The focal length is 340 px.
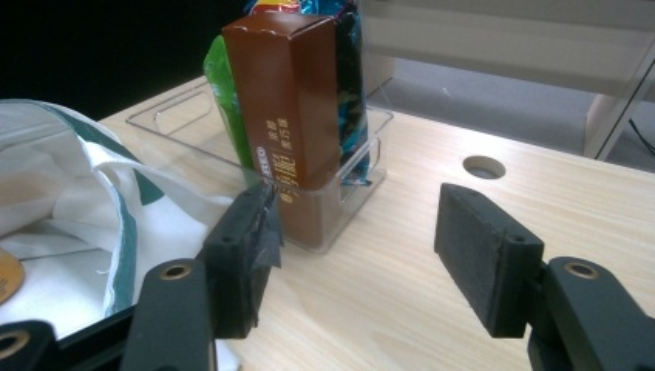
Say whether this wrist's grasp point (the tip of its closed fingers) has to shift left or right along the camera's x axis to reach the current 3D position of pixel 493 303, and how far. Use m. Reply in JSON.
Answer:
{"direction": "right", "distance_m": 0.027}

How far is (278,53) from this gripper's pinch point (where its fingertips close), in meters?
0.13

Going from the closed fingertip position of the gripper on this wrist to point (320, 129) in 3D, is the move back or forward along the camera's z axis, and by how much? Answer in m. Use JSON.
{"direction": "forward", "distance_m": 0.137}

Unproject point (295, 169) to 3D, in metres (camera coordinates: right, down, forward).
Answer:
(-0.024, -0.013, 0.254)

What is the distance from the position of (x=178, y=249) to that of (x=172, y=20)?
1.40m

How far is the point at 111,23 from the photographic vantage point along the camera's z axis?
1.18 meters

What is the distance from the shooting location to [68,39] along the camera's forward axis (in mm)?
1094

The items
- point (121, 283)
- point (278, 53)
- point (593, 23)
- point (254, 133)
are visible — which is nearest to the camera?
point (121, 283)

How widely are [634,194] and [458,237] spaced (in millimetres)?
414

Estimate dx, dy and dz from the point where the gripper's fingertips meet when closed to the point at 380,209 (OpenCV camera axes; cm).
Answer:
(4.8, 1.8, 24.7)

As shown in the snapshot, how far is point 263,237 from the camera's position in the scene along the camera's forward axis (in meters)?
0.09

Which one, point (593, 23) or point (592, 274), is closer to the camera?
point (592, 274)

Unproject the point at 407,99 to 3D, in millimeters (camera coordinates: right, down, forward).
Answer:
(471, -511, 1983)

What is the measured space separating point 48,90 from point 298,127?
4.195 feet

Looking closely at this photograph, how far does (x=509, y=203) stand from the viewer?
0.36 m

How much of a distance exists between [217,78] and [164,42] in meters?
1.31

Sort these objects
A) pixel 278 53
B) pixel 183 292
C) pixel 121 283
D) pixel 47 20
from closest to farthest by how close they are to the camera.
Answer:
pixel 183 292, pixel 121 283, pixel 278 53, pixel 47 20

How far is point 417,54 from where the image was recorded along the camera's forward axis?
1558 millimetres

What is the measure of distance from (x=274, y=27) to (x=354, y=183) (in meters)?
0.16

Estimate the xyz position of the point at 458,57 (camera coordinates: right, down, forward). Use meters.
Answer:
(0.575, -0.565, 1.473)

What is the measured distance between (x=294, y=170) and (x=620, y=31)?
4.733 feet

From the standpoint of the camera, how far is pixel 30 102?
22.6 centimetres

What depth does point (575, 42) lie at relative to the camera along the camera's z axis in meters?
1.22

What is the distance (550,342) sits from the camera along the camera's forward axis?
6.3 centimetres

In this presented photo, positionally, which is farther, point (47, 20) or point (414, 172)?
point (47, 20)

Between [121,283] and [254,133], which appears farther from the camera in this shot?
[254,133]

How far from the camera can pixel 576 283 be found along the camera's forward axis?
0.195ft
